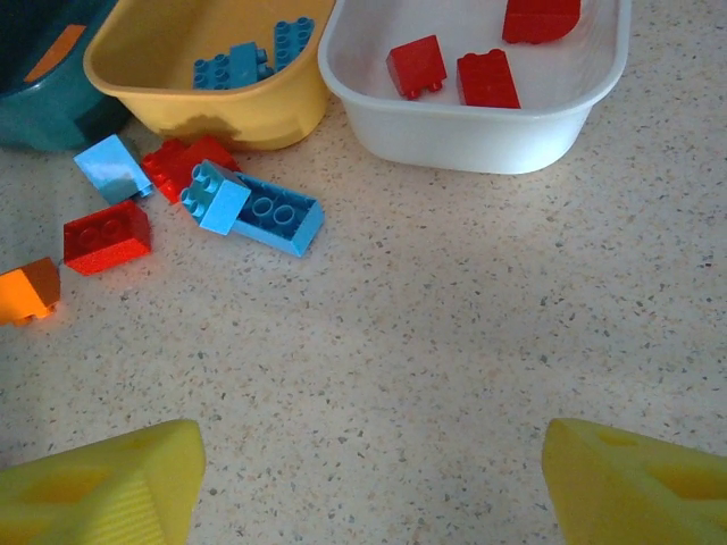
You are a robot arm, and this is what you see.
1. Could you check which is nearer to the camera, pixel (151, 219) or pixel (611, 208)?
pixel (611, 208)
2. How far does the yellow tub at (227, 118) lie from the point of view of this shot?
about 0.276 m
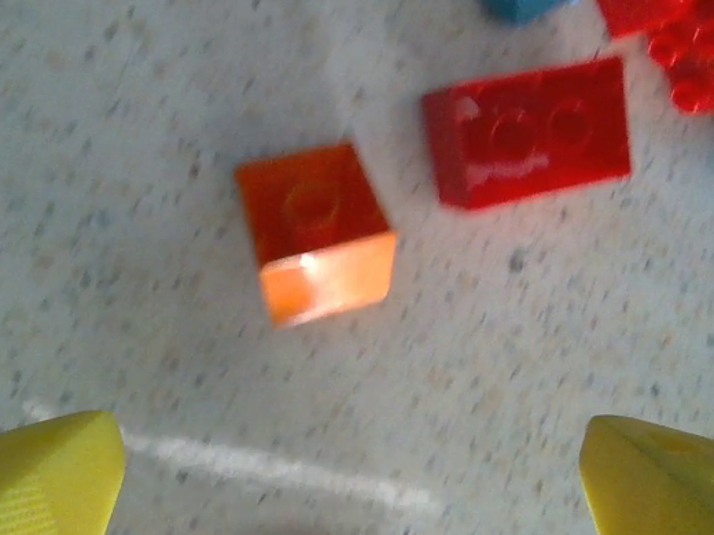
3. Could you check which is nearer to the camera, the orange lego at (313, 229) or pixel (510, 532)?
the orange lego at (313, 229)
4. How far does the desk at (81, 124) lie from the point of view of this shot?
about 0.128 m
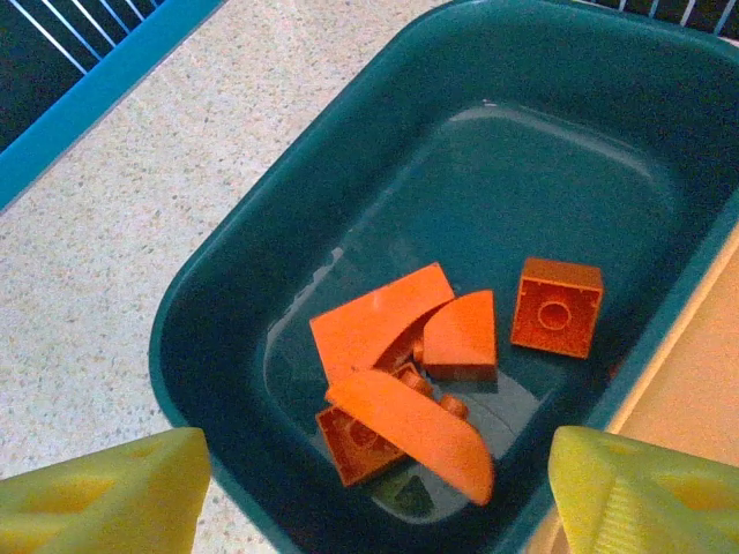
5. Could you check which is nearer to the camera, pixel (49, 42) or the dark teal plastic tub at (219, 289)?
the dark teal plastic tub at (219, 289)
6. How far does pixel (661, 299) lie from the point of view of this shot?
about 0.146 m
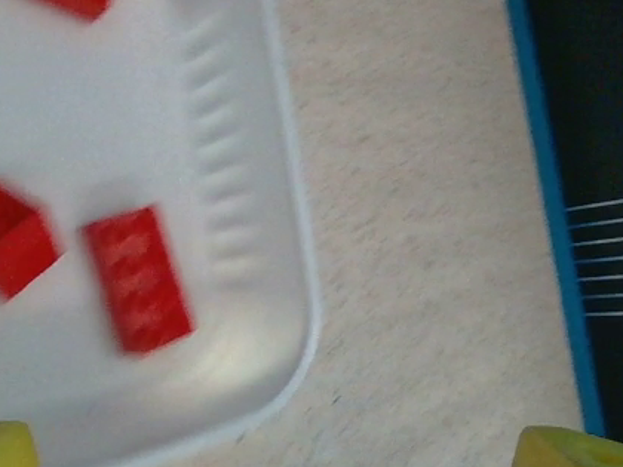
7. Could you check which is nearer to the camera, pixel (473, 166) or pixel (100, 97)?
pixel (100, 97)
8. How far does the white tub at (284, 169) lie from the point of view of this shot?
about 0.268 m
